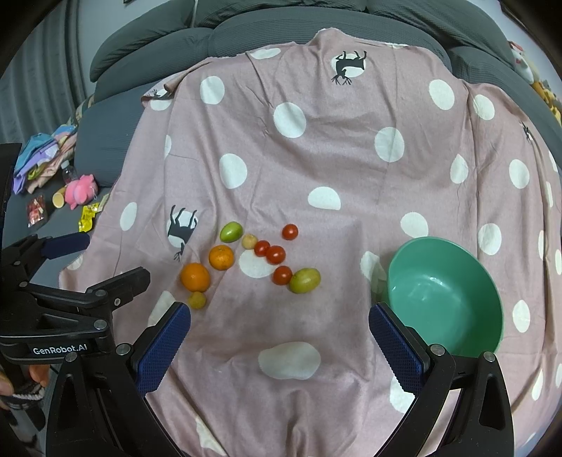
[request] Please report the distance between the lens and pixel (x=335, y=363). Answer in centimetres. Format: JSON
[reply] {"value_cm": 20.7}
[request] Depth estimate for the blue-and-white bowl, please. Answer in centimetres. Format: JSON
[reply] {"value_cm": null}
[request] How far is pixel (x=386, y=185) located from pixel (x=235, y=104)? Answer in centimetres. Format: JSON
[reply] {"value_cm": 35.4}
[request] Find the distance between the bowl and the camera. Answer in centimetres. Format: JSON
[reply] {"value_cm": 27.4}
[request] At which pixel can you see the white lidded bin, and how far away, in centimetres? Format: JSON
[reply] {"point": null, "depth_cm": null}
